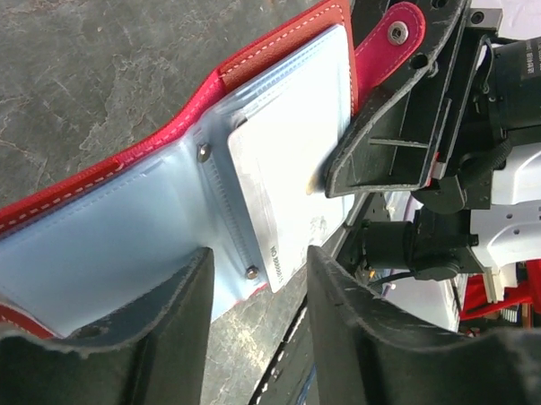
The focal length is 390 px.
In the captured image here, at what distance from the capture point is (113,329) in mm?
74

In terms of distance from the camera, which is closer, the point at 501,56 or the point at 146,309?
the point at 146,309

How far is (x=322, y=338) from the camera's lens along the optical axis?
9.9cm

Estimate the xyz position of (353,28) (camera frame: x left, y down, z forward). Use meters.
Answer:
(-0.043, -0.091, 0.204)

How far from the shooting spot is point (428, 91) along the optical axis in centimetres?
19.9

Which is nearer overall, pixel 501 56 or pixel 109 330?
pixel 109 330

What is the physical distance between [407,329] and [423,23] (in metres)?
0.143

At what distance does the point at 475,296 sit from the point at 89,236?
5.220ft

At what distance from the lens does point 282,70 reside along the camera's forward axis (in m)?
0.125

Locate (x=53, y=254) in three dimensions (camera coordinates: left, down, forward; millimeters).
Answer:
(57, 14, 100)

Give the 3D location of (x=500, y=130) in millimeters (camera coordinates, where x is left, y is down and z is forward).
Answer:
(-156, -49, 265)

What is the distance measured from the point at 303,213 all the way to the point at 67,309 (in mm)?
93

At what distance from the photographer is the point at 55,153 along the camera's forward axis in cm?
21.1

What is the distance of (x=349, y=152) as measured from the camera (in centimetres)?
16.1

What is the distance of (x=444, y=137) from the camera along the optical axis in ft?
0.705

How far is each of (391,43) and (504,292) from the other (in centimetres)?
149.5

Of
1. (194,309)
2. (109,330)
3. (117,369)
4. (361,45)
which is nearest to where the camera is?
(117,369)

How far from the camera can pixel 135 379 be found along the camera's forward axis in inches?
2.15

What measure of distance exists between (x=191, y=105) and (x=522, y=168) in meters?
0.283

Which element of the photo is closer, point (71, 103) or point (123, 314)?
point (123, 314)

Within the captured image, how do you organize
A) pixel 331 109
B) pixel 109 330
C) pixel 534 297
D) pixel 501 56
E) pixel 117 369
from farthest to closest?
1. pixel 534 297
2. pixel 501 56
3. pixel 331 109
4. pixel 109 330
5. pixel 117 369

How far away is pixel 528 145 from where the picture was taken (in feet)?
0.955

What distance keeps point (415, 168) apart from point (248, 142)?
121 millimetres
